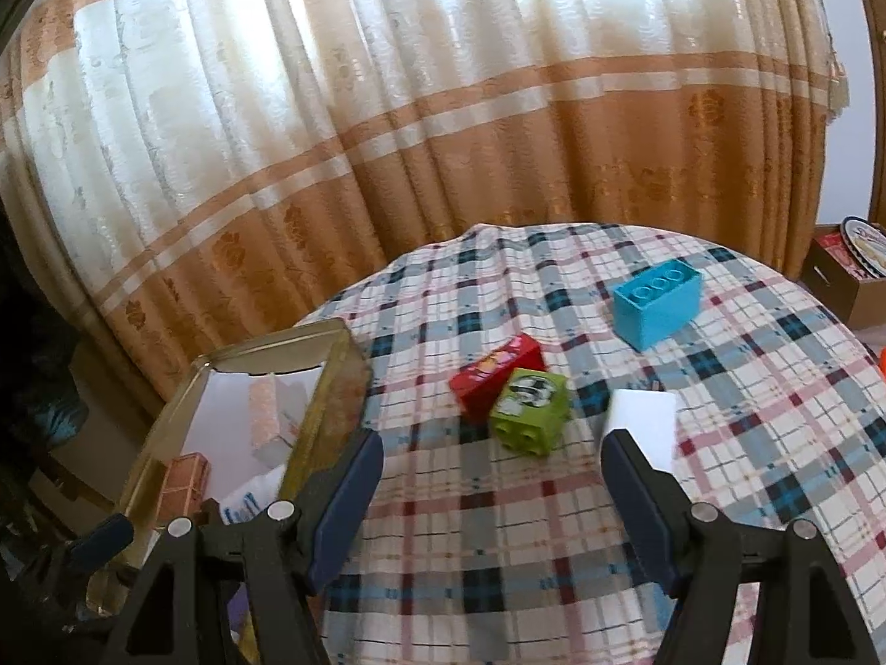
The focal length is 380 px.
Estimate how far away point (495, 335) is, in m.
0.304
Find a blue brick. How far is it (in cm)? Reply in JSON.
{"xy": [658, 301], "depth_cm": 22.6}
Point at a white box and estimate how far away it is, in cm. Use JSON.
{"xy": [643, 425], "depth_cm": 18.4}
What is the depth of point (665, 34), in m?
0.424
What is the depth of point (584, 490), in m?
0.186
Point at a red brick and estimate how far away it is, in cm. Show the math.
Location: (496, 375)
Endpoints: (460, 406), (535, 341)
Size in the image = √((535 − 460)² + (406 − 341)²) = 99 px
Actual size ≈ 6.3 cm
Depth = focal length × actual size / size in the image = 380 × 6.3 / 99 = 24.2 cm
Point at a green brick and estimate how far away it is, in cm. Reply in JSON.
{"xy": [529, 411], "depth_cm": 20.0}
